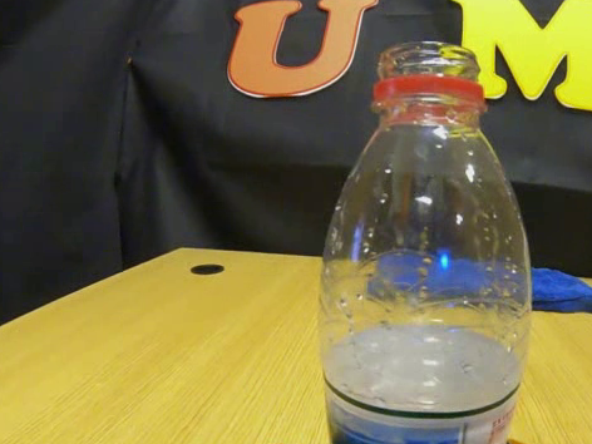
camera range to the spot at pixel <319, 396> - 9.8 inches
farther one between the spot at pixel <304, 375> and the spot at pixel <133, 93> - the spot at pixel <133, 93>
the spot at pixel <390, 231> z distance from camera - 3.5 inches
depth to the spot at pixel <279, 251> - 28.0 inches
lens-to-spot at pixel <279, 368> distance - 11.6 inches
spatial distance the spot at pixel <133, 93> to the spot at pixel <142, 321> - 24.2 inches
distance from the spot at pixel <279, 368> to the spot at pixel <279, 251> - 16.6 inches
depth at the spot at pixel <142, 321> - 15.6 inches
